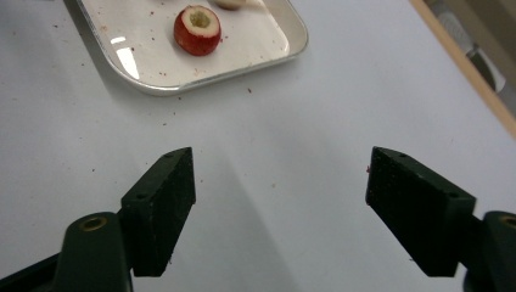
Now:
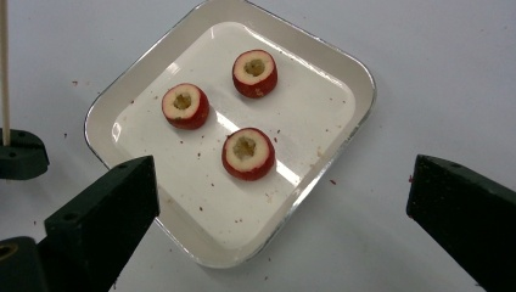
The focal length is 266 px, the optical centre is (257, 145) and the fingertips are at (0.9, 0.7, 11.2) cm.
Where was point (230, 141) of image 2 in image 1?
[191, 9]
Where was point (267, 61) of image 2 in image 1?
out of view
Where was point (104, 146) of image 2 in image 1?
out of view
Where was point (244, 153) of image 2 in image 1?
[196, 25]
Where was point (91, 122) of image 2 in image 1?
out of view
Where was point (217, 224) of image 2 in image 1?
[142, 66]
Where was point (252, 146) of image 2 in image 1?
[205, 24]
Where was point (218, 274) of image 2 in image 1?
[122, 99]
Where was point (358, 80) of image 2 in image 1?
[297, 39]
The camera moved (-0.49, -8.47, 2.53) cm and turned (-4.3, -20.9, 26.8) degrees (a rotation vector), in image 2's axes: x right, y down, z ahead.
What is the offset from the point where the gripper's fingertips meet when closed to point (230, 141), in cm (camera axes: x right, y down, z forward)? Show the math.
In image 1: (191, 9)
Lens distortion: small
Corrected for the turn = (191, 9) rotated by (4.3, 20.9, -26.8) degrees = (228, 15)
Disparity in y = 15 - 141 = -126 px
Pixels from centre = 15 - 145 = -130 px
Depth = (focal length * move down - pixels from centre * move ahead) / disparity = (266 * (-8.47) - (-130) * 2.53) / (-126) = (-2253.02 - (-328.9)) / (-126) = -1924.12 / (-126) = 15.3 cm
Right of the camera = (x - centre x) * depth / focal length = (230 - 257) * 15.3 / 266 = -1.6 cm
Down from the camera = (y - centre y) * depth / focal length = (141 - 145) * 15.3 / 266 = -0.2 cm
From the fingertips = (right, down, depth) - fingertips = (-1.6, -0.2, 15.3) - (0.9, 0.7, 11.2) = (-2.5, -0.9, 4.1) cm
If I closed now, would that point be between the fingertips? no
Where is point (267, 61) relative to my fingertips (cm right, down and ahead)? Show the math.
In image 1: out of view, so can't triangulate
Estimated depth ~ 16.7 cm
Right of the camera = (x - centre x) * depth / focal length = (267 - 257) * 16.7 / 266 = 0.6 cm
Down from the camera = (y - centre y) * depth / focal length = (61 - 145) * 16.7 / 266 = -5.3 cm
From the fingertips = (right, down, depth) - fingertips = (0.6, -5.3, 16.7) - (0.9, 0.7, 11.2) = (-0.3, -6.0, 5.5) cm
If I closed now, would that point be between the fingertips? no
